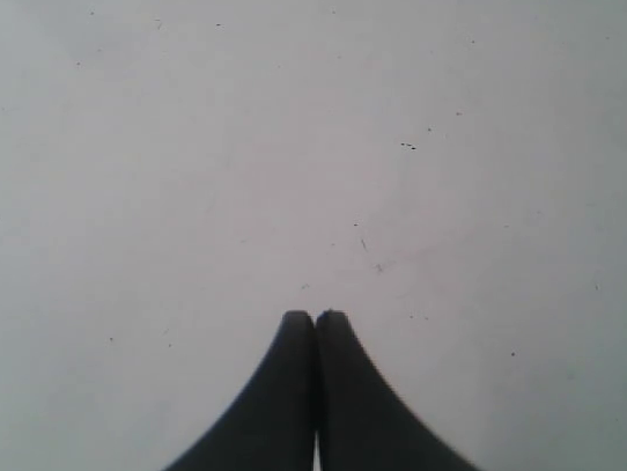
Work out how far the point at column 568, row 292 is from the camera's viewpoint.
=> About 24.7 centimeters
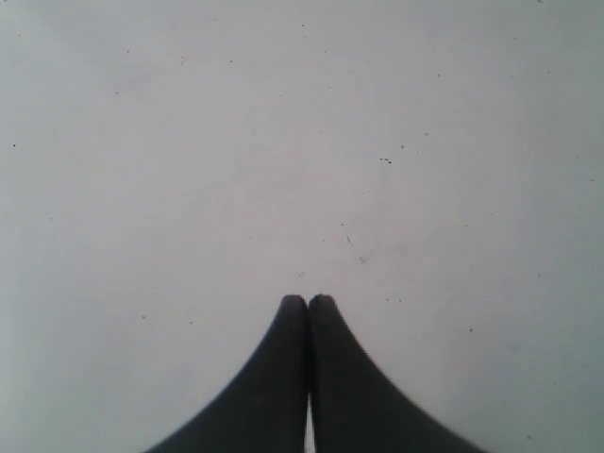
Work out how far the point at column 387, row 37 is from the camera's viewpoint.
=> About 40.9 centimeters
